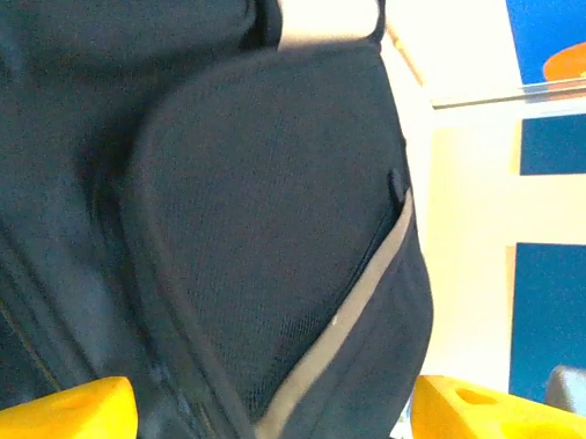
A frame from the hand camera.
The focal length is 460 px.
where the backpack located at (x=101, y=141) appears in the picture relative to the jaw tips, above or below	Above.
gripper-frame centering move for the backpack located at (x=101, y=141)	Left 5.3 cm, up 3.5 cm.
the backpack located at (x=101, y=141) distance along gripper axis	6.7 cm.
